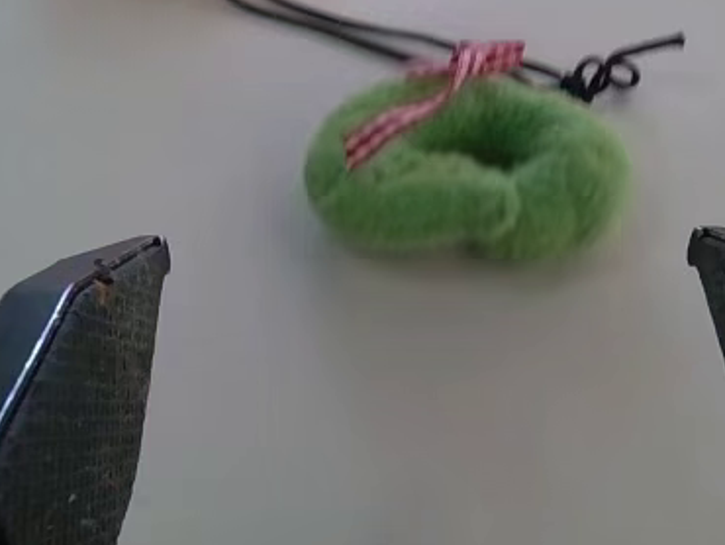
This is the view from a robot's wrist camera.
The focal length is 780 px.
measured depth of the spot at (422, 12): 235 mm
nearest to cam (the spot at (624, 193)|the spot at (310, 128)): The spot at (624, 193)
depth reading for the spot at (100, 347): 80 mm
